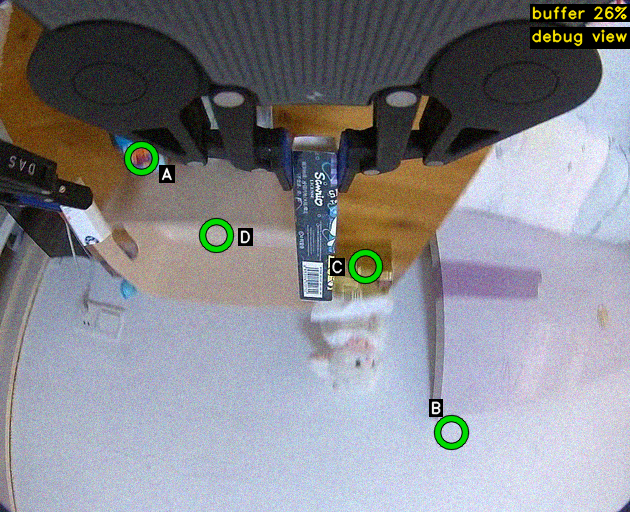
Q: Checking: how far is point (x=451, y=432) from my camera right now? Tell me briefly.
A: Roughly 0.577 m from the viewpoint.
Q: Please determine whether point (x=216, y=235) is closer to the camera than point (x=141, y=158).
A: No
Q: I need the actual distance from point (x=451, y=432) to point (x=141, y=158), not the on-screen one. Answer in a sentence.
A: I'd say 0.827 m.
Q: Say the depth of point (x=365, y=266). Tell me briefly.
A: 0.472 m.
